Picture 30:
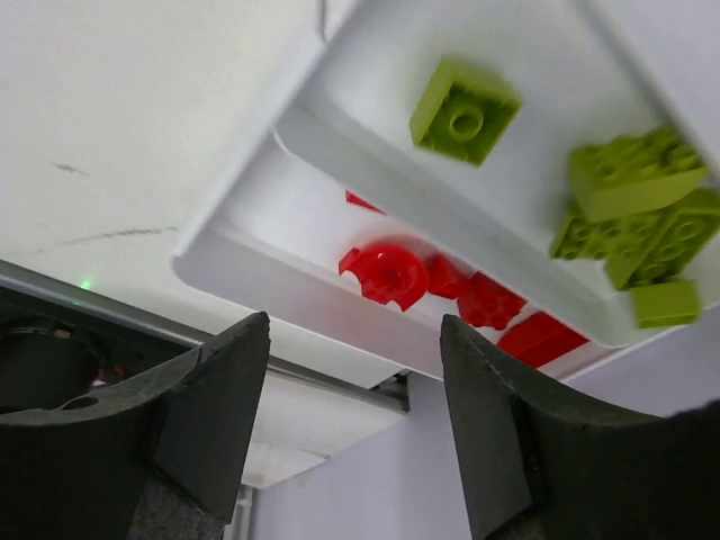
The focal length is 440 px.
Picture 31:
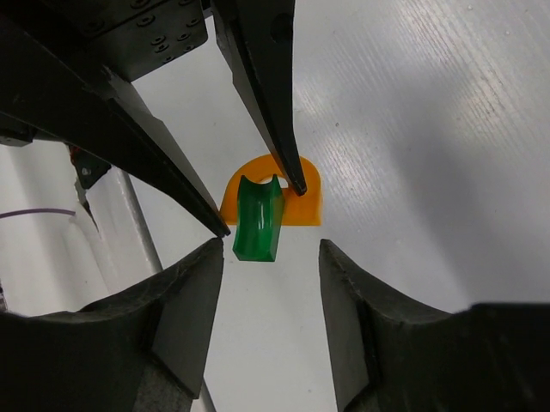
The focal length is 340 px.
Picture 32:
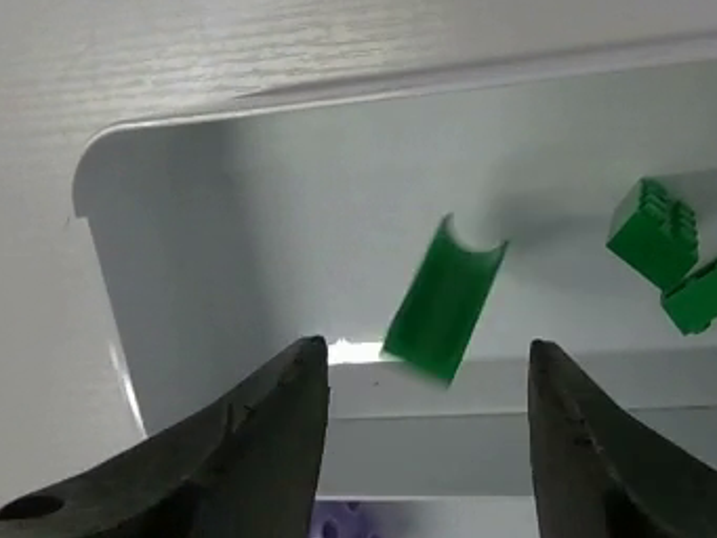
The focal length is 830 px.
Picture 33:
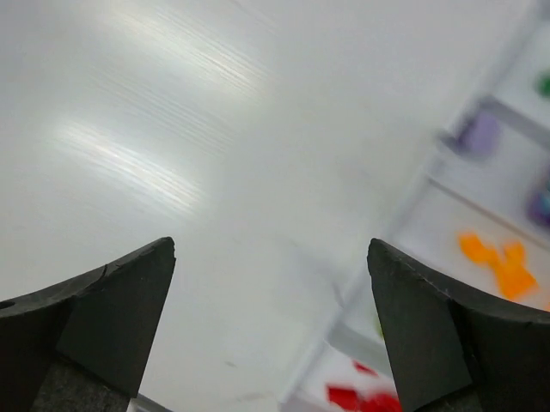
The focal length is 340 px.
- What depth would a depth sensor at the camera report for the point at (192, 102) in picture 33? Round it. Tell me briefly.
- I'd estimate 33 cm.
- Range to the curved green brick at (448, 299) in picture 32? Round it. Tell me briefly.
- Somewhere near 19 cm.
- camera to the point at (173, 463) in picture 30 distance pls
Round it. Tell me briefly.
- Looks like 8 cm.
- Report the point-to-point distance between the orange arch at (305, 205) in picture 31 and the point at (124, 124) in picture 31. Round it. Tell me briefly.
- Estimated: 8 cm.
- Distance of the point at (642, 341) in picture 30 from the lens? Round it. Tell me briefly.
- Roughly 27 cm.
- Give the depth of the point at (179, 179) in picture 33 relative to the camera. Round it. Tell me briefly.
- It's roughly 34 cm from the lens.
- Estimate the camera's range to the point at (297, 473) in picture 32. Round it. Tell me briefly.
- Its depth is about 13 cm.
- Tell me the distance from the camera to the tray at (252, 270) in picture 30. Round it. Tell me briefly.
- I'd say 24 cm.
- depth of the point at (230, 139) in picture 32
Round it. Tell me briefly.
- It's 22 cm away.
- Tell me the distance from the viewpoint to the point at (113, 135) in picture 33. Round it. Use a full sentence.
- The camera is 34 cm from the point at (113, 135) in picture 33.
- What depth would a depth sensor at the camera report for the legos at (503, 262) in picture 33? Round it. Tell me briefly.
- It's 33 cm away.
